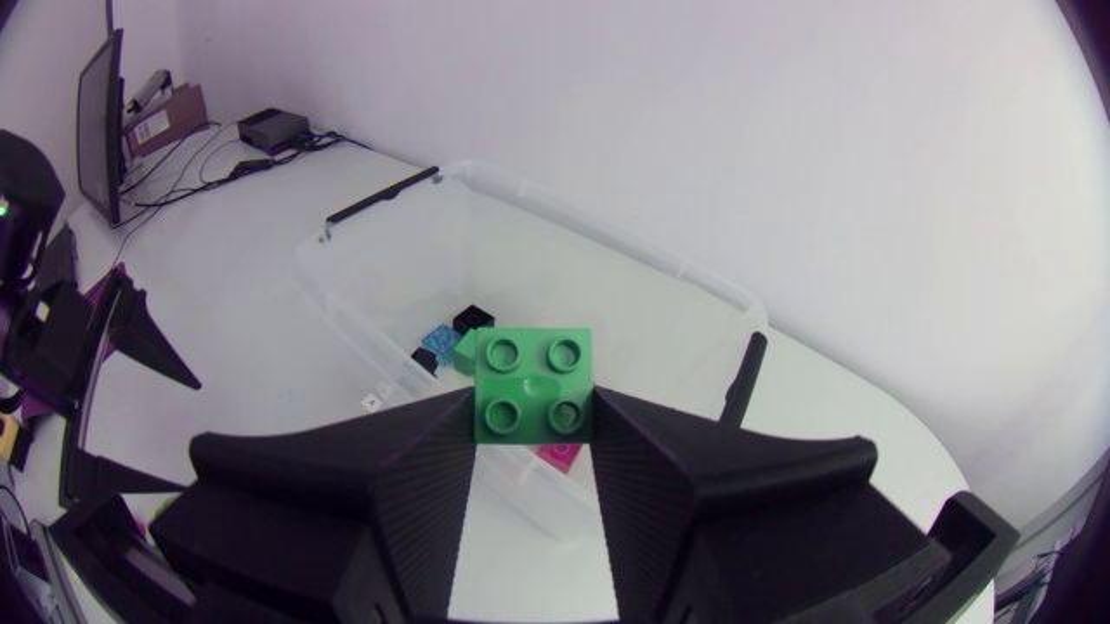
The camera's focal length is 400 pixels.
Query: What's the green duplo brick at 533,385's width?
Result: 30 mm
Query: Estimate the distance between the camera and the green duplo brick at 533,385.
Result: 100 mm
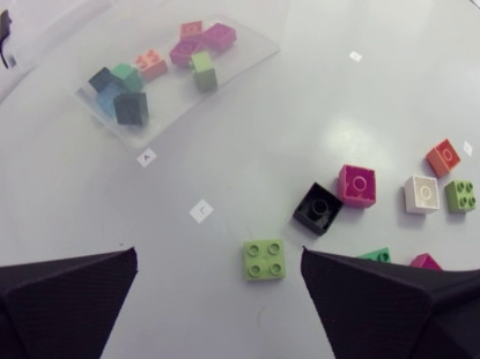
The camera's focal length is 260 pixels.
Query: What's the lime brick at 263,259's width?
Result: 31 mm
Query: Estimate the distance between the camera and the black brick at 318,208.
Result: 210 mm
